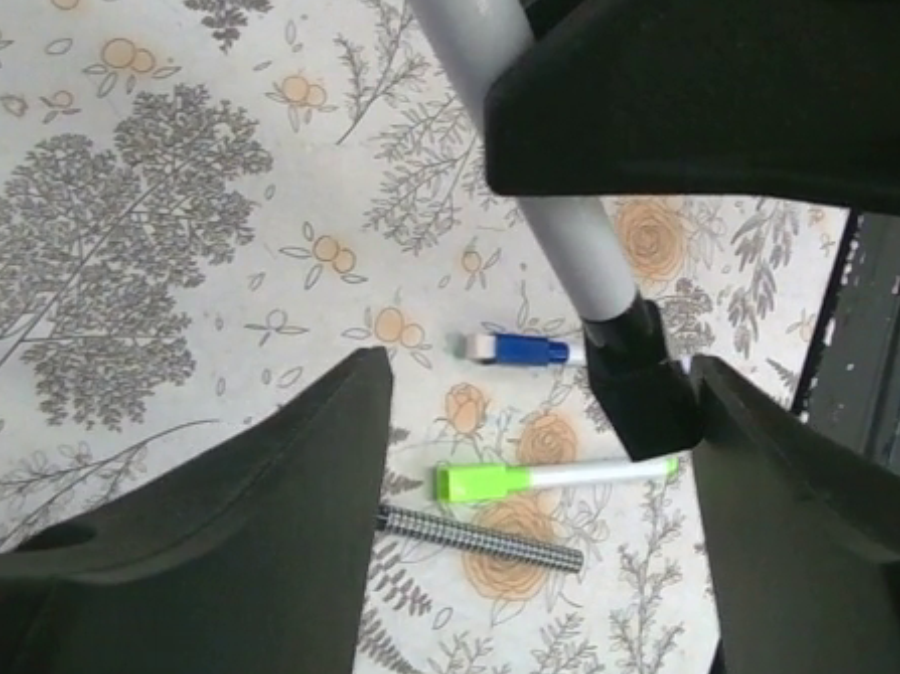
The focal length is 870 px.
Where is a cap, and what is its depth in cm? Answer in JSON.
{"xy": [639, 369], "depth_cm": 12.6}
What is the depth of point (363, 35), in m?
0.338
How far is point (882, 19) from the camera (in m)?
0.081
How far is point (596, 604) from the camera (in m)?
0.352
